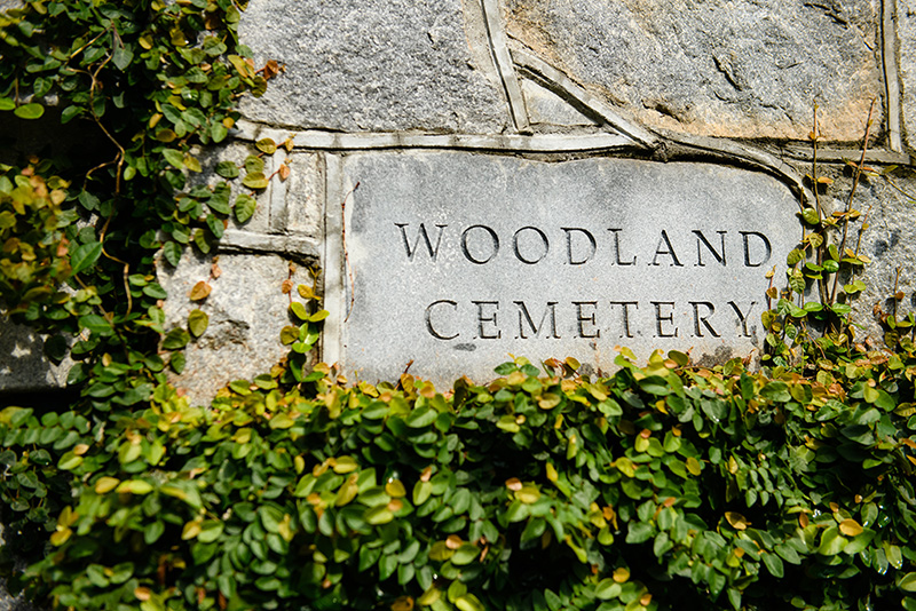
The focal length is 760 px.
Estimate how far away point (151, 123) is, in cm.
70.4
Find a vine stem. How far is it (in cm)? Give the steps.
Pixel: (851, 196)
Edges: (830, 301), (874, 100)
Apparent size = √((874 - 830)² + (301 - 100)²) = 206 px
Real size ≈ 23.6 cm
Distance from the camera = focal length · real size / apparent size = 760 · 23.6 / 206 = 87.1 cm
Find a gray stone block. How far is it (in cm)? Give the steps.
Pixel: (549, 262)
Edges: (329, 272), (792, 245)
Apparent size = √((792 - 329)² + (272 - 245)²) = 464 px
Real size ≈ 48.1 cm
Distance from the camera = focal length · real size / apparent size = 760 · 48.1 / 464 = 78.8 cm
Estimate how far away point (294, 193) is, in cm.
76.0
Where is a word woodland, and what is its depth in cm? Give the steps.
Pixel: (586, 247)
Edges: (401, 237), (772, 251)
Apparent size = √((772 - 401)² + (251 - 237)²) = 371 px
Real size ≈ 38.8 cm
Distance from the camera = focal length · real size / apparent size = 760 · 38.8 / 371 = 79.5 cm
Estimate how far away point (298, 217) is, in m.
0.76
